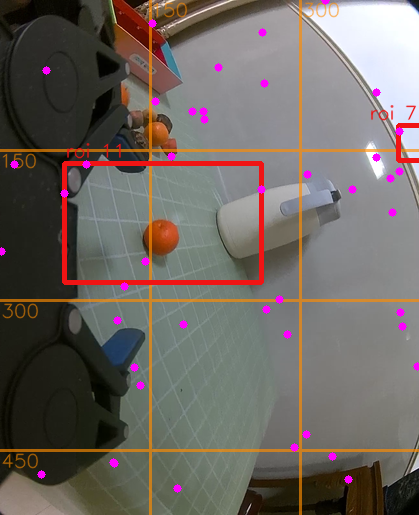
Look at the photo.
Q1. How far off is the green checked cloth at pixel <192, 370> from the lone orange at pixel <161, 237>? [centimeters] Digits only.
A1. 16.4

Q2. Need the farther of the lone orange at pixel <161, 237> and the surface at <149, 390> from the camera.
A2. lone orange at pixel <161, 237>

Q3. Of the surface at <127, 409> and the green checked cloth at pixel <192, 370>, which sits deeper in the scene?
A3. green checked cloth at pixel <192, 370>

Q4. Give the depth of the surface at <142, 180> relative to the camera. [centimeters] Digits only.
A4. 29.5

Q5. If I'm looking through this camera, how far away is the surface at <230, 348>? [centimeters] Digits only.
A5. 38.6

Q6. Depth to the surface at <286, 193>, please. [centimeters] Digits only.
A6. 45.7

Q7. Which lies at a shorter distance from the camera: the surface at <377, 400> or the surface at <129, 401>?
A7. surface at <129, 401>

